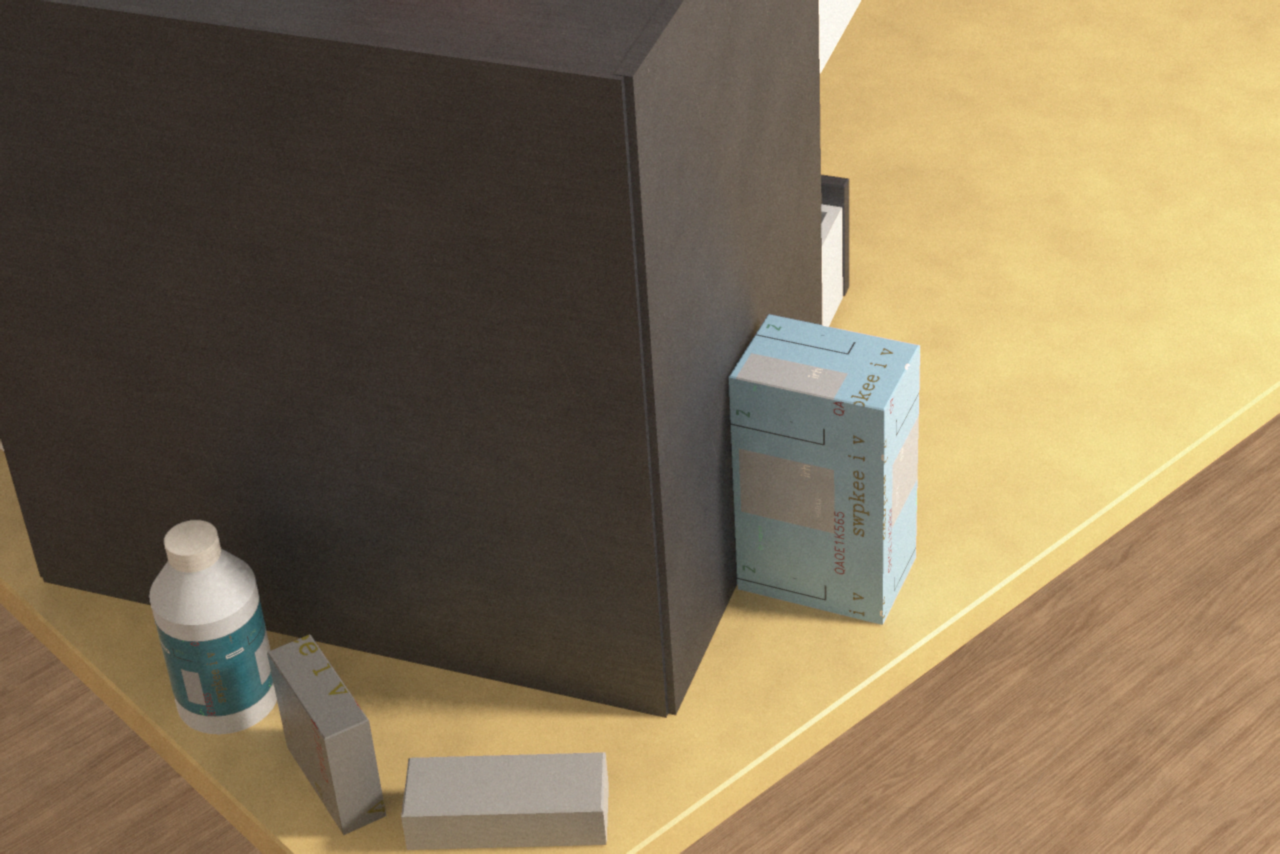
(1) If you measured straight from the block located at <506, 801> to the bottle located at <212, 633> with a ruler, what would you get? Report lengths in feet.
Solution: 0.6
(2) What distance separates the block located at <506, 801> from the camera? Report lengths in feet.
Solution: 4.4
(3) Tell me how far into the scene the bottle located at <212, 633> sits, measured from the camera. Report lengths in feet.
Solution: 4.6
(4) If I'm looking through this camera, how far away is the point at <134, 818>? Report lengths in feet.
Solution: 8.0
